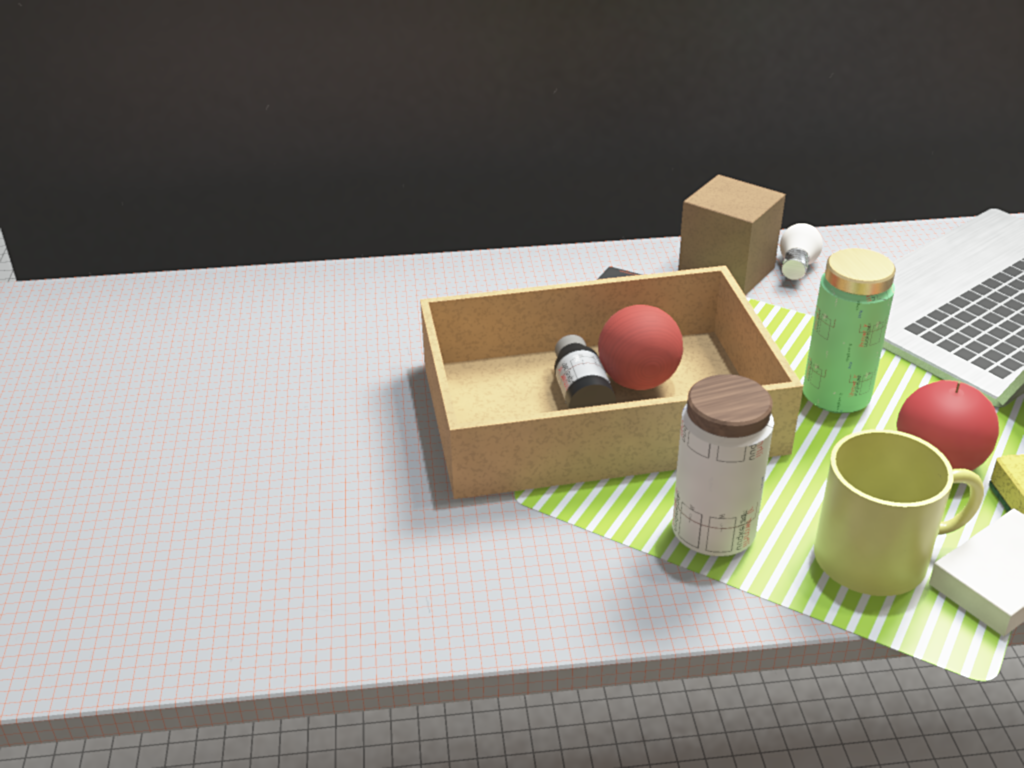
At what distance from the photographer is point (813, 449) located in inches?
41.04

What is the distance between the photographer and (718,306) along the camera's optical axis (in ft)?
3.82

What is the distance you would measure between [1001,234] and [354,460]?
778 mm

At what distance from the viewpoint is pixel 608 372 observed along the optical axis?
1082 mm

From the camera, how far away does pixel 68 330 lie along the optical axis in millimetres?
1210

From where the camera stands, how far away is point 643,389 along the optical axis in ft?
3.58

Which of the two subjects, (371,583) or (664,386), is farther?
(664,386)

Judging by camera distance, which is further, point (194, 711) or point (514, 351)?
point (514, 351)

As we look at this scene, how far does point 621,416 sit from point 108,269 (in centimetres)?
81.8

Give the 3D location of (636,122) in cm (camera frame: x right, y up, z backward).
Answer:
(15.4, 32.4, -146.4)

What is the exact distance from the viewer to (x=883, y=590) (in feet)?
2.94

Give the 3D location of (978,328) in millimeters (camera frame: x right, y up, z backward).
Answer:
(463, 55, -1171)

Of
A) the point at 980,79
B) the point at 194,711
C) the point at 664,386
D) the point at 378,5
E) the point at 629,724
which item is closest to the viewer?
the point at 194,711

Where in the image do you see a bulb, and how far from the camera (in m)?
[799,249], 1.257 m

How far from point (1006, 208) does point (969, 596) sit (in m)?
0.89

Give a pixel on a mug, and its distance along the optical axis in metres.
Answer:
(885, 531), 0.863 metres

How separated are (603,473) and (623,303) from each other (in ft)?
0.69

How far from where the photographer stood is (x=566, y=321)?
114.6 centimetres

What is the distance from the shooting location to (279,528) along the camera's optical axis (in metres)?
0.97
